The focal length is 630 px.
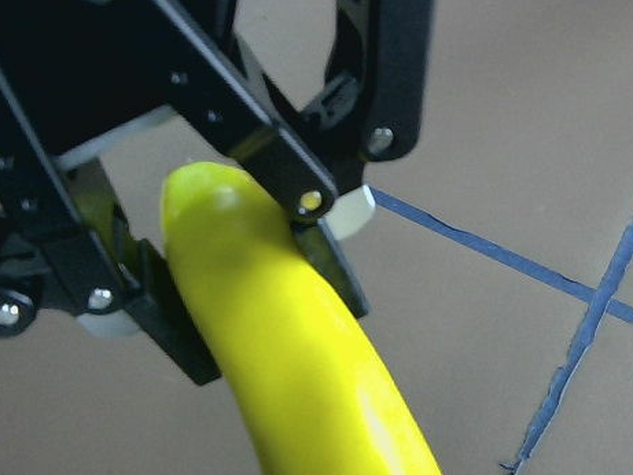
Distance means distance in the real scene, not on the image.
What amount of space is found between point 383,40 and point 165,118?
40 mm

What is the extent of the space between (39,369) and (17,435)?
0.127 feet

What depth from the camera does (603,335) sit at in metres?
0.35

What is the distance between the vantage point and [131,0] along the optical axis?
93 millimetres

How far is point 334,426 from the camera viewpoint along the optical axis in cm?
12.0

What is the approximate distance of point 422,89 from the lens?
0.12 meters

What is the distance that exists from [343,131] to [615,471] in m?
0.27

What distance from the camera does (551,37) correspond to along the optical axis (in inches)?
18.73

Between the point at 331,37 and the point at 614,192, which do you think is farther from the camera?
the point at 331,37

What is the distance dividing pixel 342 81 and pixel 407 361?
0.25 meters

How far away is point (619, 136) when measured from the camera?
0.42 meters

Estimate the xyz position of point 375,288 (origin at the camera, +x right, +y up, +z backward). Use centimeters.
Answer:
(3.5, -3.1, -38.0)

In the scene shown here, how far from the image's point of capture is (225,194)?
15.2cm

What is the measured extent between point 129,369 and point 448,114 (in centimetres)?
27.1

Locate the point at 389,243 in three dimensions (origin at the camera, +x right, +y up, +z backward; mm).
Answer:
(45, -4, -396)

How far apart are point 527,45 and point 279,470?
42.9 centimetres

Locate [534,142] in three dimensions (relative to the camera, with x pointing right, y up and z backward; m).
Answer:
(0.146, 0.064, -0.425)

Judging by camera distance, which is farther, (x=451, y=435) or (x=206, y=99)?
(x=451, y=435)

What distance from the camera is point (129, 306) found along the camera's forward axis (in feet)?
0.44

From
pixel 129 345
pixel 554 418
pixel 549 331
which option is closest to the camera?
pixel 554 418

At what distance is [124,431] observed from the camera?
350 millimetres

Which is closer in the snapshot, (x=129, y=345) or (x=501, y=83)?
(x=129, y=345)

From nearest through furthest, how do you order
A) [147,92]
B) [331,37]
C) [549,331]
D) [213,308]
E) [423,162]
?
[147,92] < [213,308] < [549,331] < [423,162] < [331,37]
